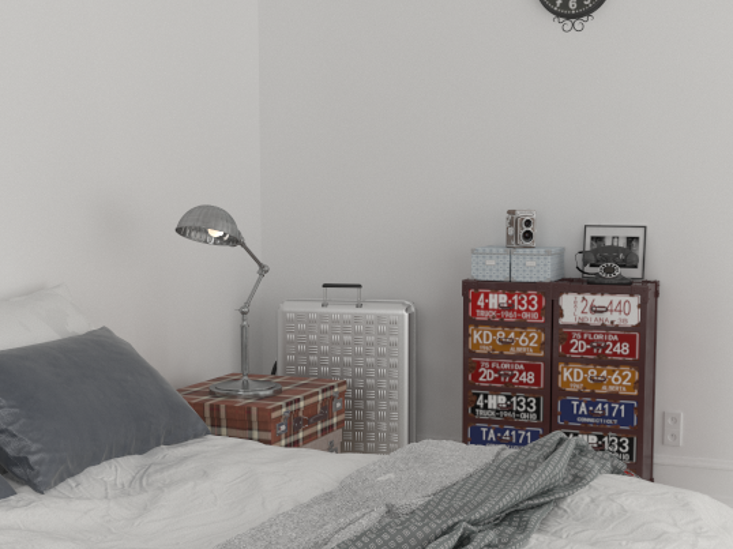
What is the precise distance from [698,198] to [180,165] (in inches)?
82.1

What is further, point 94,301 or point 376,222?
point 376,222

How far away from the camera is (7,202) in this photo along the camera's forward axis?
397 centimetres

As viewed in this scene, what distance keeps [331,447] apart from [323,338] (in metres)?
0.67

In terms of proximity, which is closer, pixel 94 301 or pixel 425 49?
pixel 94 301

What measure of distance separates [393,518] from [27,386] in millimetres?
1085

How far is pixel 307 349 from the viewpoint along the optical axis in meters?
5.19

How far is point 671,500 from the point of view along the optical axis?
10.1ft

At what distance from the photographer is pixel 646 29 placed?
4860 mm

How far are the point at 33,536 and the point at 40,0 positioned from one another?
2109 mm

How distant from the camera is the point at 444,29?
17.0 ft

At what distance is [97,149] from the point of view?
174 inches

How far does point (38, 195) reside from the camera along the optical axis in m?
4.11

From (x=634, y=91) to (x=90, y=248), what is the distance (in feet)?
7.32

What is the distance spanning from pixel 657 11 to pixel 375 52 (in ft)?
3.99

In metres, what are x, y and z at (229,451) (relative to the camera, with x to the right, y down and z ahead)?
(-0.39, 0.50, 3.42)

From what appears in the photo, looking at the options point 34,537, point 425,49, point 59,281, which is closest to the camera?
point 34,537

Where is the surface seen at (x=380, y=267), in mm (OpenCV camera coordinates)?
(64, -29, 5375)

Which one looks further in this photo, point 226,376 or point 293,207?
point 293,207

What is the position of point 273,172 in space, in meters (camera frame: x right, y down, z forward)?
(-0.43, -0.46, 5.55)

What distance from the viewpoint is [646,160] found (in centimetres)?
489

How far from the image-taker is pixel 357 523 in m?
2.62

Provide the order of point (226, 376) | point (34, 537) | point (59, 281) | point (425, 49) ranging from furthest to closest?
point (425, 49) → point (226, 376) → point (59, 281) → point (34, 537)
